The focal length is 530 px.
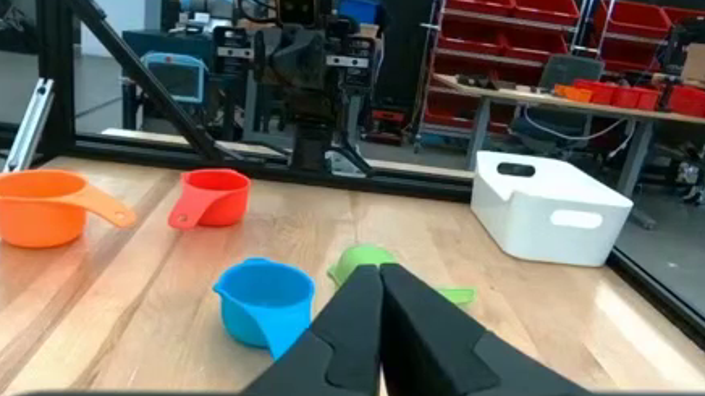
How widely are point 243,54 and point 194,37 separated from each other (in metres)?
2.174

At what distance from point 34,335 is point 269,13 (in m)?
0.416

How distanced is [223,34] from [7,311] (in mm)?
353

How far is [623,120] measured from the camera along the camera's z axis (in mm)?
3555

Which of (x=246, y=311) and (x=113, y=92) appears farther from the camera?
(x=113, y=92)

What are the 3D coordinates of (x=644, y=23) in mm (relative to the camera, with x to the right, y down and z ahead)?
(2159, -1297, 3984)

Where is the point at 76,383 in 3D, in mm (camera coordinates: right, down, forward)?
(-170, 115, 313)

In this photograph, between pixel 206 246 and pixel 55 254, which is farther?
pixel 206 246

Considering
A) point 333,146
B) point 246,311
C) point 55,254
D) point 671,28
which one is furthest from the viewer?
point 671,28

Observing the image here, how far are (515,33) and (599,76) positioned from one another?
67.1cm

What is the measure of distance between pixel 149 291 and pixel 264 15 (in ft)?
1.147

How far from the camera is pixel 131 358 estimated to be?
343 mm

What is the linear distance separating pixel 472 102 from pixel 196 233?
3.461 metres

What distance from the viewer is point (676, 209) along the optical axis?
3.817 m

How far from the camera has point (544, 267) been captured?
593 mm

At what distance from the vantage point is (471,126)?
3753mm

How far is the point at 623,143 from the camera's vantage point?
11.800 ft

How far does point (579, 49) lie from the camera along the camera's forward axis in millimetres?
3951

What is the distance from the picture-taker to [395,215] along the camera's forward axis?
678 mm

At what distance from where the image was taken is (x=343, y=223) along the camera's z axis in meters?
0.622

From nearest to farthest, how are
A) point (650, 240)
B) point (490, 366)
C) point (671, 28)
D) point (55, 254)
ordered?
point (490, 366) → point (55, 254) → point (650, 240) → point (671, 28)

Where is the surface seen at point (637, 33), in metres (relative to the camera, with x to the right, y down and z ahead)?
(2.089, -1.213, 3.941)

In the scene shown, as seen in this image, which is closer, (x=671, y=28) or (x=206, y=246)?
(x=206, y=246)
